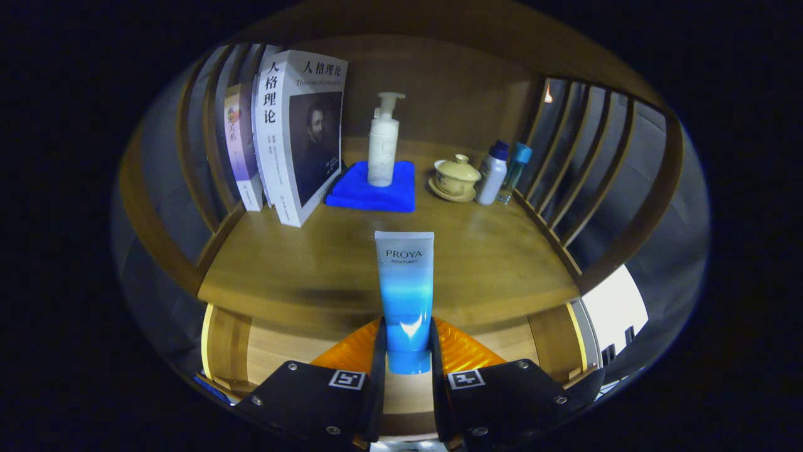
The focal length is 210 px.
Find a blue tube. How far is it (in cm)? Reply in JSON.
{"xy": [405, 248], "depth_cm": 12.0}
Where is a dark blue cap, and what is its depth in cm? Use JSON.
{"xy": [500, 148], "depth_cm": 28.2}
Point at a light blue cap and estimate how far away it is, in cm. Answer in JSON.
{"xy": [408, 363], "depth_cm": 11.3}
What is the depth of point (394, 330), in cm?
12.3
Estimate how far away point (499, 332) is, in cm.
29.0
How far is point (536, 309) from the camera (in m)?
0.202
